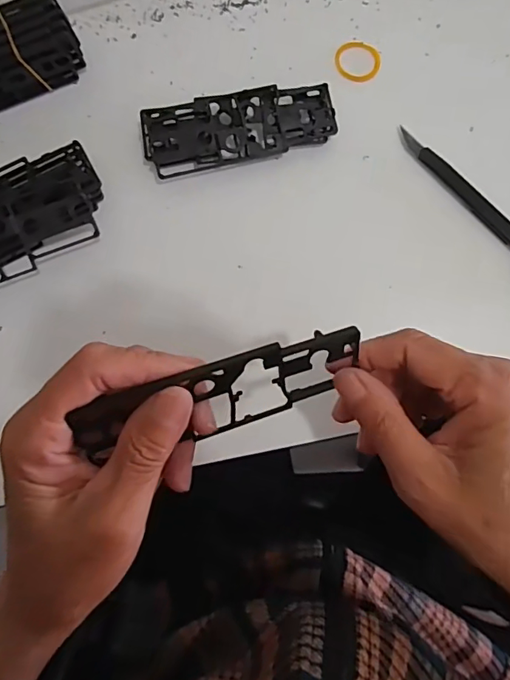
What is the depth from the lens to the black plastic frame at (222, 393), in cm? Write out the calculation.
Edges: (72, 441), (359, 354)
Actual size parallel to the image plane ≈ 12.7 cm
Size in the image = sqrt((359 - 72)^2 + (441 - 354)^2) = 300 px
Focal length ≈ 490 px
Distance = focal length * actual size / size in the image = 490 * 12.7 / 300 = 20.7 cm
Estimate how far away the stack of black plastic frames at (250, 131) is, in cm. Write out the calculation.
Edges: (143, 147), (333, 107)
Actual size parallel to the image plane ≈ 13.0 cm
Size in the image = sqrt((333 - 143)^2 + (147 - 107)^2) = 194 px
Distance = focal length * actual size / size in the image = 490 * 13.0 / 194 = 32.8 cm
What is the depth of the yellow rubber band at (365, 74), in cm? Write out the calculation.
Edges: (333, 62), (381, 62)
Actual size parallel to the image plane ≈ 3.4 cm
Size in the image = 381 - 333 = 48 px
Distance = focal length * actual size / size in the image = 490 * 3.4 / 48 = 34.7 cm
